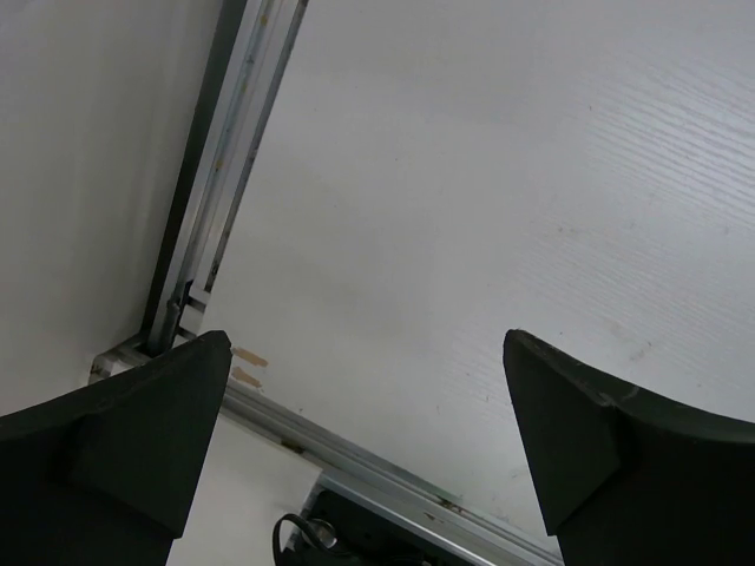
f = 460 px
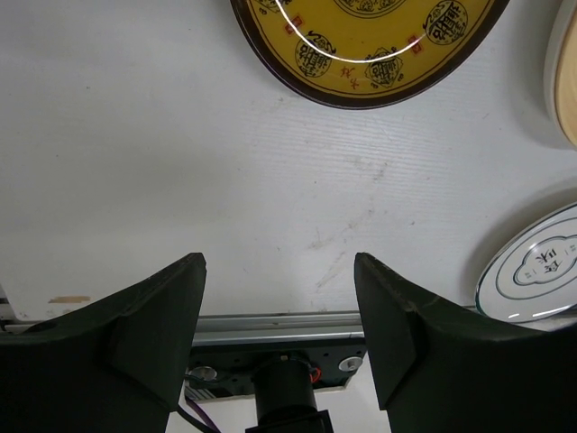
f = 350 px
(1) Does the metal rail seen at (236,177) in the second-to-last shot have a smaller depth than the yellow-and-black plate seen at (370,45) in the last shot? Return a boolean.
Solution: false
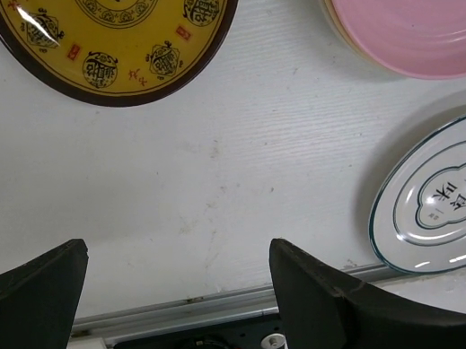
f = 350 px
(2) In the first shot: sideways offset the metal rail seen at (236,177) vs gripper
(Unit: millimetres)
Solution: left 98 mm
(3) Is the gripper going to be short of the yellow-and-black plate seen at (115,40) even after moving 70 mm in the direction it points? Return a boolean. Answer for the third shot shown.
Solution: true
